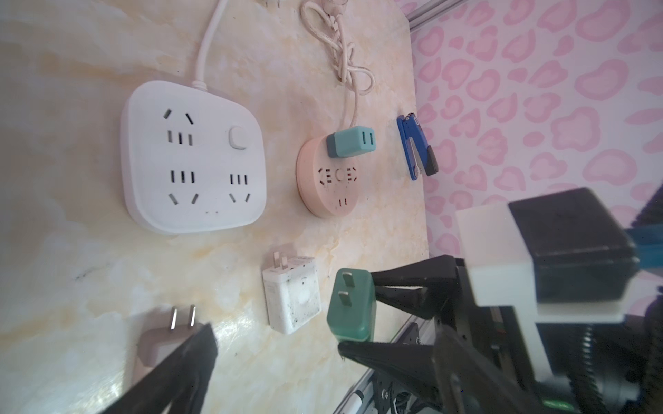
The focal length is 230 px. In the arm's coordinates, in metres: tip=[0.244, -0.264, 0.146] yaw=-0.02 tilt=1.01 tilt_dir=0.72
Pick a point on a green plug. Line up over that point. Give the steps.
Green plug: pixel (348, 143)
Where the gripper would land: (184, 293)
Offset right in the picture ≈ 0.134 m
Offset up in the picture ≈ 0.142 m
Picture right, in the arm's axes = (cos(yaw), sin(yaw)) = (cos(-0.02), sin(-0.02)) = (1.000, -0.020)
Picture up, in the arm's axes = (-sin(yaw), cos(yaw)) = (0.020, 1.000)
Move = offset right · picture right + offset up · picture up = 0.134 · (1.000, -0.020) + 0.142 · (0.020, 1.000) = (0.137, 0.139) m
New position = tip + move = (0.244, -0.264) + (0.137, 0.139) = (0.381, -0.125) m
Distance to move = √(0.137² + 0.139²) = 0.195 m
Lined up before the move (within 0.02 m)? 0.195 ≥ 0.02, so no
